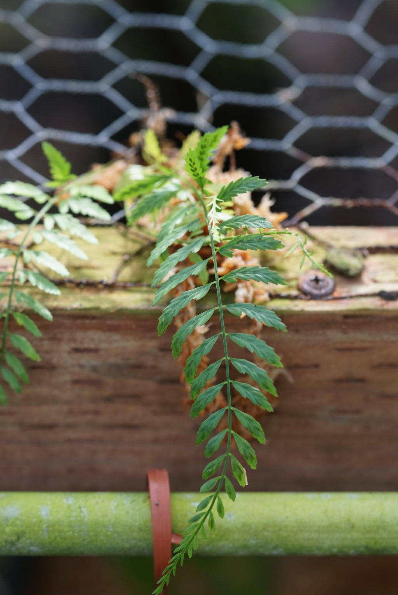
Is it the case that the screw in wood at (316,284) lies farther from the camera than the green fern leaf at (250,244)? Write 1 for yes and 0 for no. 1
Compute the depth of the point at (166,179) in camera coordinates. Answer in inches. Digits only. 9.5
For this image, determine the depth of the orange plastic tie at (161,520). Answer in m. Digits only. 0.217
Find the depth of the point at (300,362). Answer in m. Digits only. 0.251
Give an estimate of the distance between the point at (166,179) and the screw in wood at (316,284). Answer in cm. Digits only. 5.4
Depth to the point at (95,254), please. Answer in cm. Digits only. 25.7
